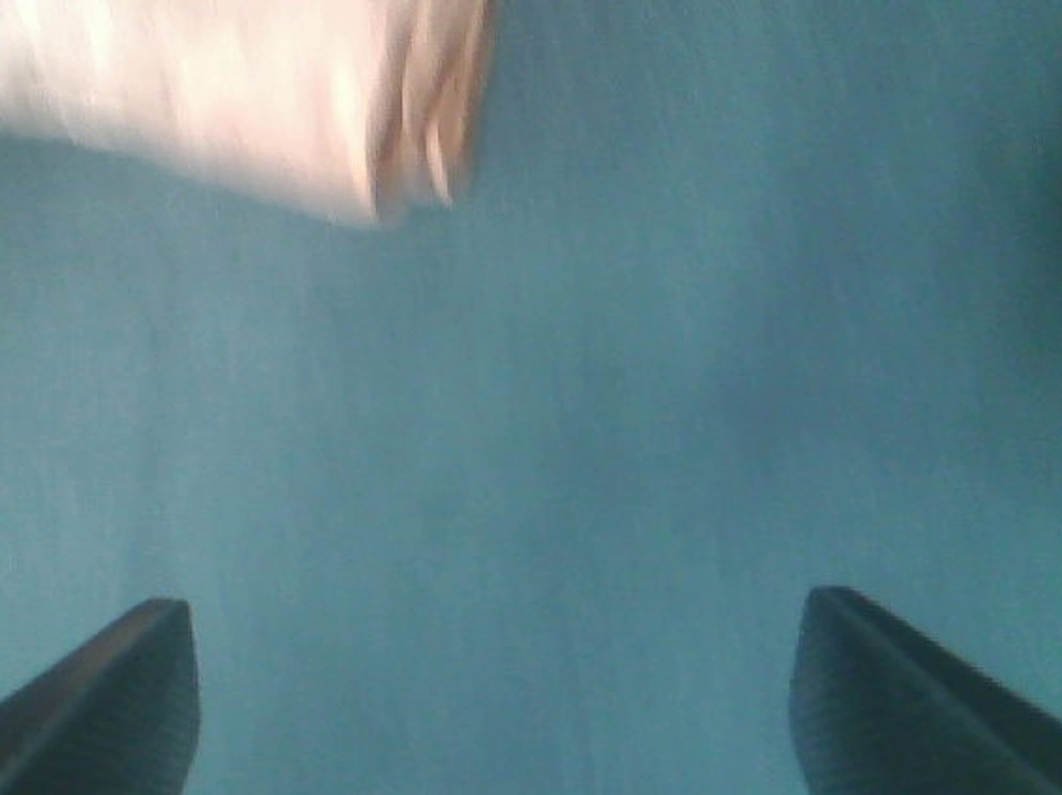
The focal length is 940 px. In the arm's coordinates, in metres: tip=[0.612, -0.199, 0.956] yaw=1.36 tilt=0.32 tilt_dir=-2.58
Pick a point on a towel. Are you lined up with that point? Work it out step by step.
Towel: pixel (331, 108)
Going straight down, the gripper lands at: (609, 433)
Offset right in the picture ≈ -0.091 m
Offset up in the picture ≈ 0.105 m
Picture right, in the arm's axes = (cos(yaw), sin(yaw)) = (cos(1.36), sin(1.36)) = (0.209, 0.978)
Picture up, in the arm's axes = (-sin(yaw), cos(yaw)) = (-0.978, 0.209)
Move = offset right * picture right + offset up * picture up = -0.091 * (0.209, 0.978) + 0.105 * (-0.978, 0.209) = (-0.122, -0.067) m
Target = tip + move = (0.612, -0.199) + (-0.122, -0.067) = (0.490, -0.266) m
Length of the move = sqrt((-0.122)^2 + (-0.067)^2) = 0.139 m
Lined up (within 0.02 m)? 0.139 >= 0.02, so no
